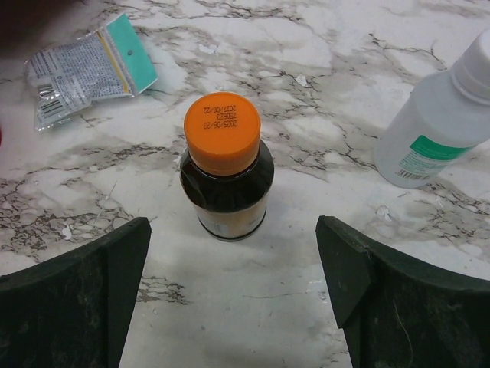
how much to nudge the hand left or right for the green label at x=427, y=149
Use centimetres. Right 10.8 cm.
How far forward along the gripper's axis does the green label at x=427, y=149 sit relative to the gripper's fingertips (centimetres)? Roughly 3.8 cm.
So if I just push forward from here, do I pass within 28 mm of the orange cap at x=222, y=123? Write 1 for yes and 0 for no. 0
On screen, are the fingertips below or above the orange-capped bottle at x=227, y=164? Below.
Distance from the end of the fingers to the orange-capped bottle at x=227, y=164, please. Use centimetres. Roughly 4.6 cm.
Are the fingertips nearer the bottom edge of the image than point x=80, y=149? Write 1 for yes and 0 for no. 1.
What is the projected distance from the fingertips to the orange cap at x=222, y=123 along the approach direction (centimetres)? Roughly 0.7 cm.
